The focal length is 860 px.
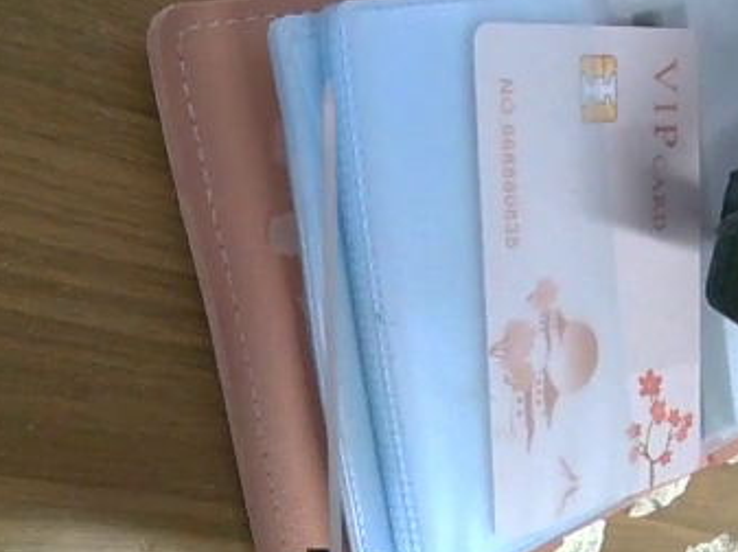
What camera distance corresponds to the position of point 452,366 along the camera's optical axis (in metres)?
0.134

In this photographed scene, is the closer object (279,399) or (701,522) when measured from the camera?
(279,399)

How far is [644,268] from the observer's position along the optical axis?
159mm

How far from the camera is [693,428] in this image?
170 millimetres

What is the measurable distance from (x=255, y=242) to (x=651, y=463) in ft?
0.293

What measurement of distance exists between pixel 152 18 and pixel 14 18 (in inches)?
0.72

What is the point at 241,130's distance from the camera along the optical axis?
124 mm

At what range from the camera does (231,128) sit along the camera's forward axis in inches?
4.84

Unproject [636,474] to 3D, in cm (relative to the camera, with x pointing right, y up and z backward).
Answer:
(5.0, -3.7, -16.1)

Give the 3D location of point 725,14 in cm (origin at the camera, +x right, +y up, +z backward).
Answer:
(6.9, 5.0, -16.9)

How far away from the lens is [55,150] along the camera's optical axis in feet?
0.380

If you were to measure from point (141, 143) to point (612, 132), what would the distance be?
0.081 m

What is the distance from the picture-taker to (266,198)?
0.413 feet

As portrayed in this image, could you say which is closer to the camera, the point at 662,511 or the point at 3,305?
the point at 3,305

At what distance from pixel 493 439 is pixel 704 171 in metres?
0.070

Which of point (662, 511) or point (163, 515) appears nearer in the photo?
point (163, 515)

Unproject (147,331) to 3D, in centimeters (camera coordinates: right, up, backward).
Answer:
(-3.2, -0.8, -12.4)

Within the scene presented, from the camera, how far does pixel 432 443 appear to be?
0.132 meters

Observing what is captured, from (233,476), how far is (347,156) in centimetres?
5.2

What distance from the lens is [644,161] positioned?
157 mm
